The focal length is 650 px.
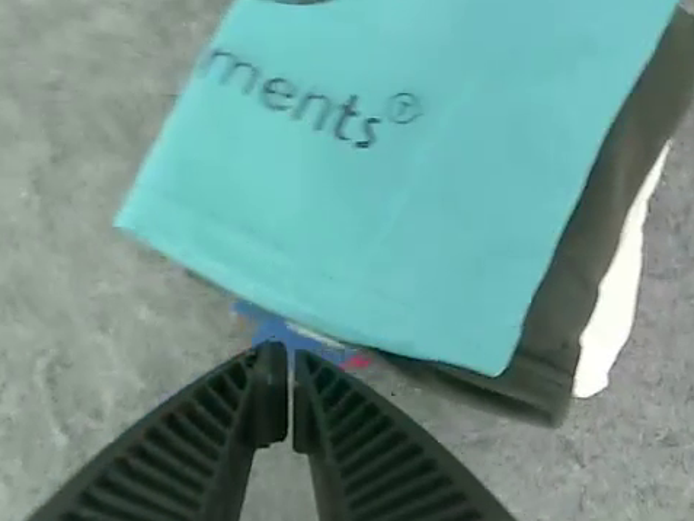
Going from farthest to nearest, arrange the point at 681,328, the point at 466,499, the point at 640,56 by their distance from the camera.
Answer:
the point at 681,328, the point at 640,56, the point at 466,499

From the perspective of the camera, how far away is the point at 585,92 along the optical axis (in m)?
0.219

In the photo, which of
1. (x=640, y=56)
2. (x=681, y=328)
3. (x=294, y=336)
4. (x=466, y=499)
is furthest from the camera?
(x=681, y=328)

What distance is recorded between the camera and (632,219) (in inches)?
9.67

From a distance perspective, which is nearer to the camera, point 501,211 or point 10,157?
point 501,211

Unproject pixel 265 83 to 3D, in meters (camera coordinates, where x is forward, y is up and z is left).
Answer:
(0.233, 0.063, 0.029)

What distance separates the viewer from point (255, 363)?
125 millimetres

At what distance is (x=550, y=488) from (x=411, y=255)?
157 mm

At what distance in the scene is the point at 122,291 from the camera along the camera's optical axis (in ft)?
0.954

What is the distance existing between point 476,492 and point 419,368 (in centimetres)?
14.4

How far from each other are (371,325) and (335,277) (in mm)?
21

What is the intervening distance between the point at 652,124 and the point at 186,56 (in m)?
0.196

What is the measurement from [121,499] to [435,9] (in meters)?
0.196

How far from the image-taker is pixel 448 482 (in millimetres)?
94

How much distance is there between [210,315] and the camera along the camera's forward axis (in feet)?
0.967

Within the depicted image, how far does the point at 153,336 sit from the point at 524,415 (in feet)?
0.528

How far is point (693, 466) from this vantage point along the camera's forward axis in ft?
1.052

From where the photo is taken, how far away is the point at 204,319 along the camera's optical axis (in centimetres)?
29.5

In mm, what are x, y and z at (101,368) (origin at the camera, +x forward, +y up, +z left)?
(289, -48, 108)

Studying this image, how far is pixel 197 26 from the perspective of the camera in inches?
11.71

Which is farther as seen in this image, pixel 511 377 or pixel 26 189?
pixel 26 189

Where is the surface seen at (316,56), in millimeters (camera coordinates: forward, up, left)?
(235, 73, 11)

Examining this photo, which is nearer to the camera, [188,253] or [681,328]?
[188,253]
